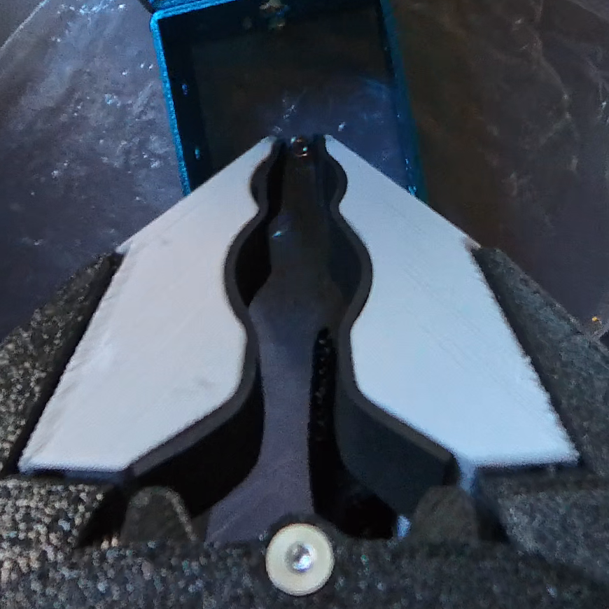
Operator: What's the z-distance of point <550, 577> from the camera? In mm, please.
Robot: About 56 millimetres.
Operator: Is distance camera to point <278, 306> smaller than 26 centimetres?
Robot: Yes.
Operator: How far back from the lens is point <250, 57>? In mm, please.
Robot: About 146 millimetres.
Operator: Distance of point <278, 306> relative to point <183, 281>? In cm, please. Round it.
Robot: About 7 centimetres.
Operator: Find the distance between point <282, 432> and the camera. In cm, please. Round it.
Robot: About 17 centimetres.
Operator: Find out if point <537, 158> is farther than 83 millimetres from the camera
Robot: Yes.
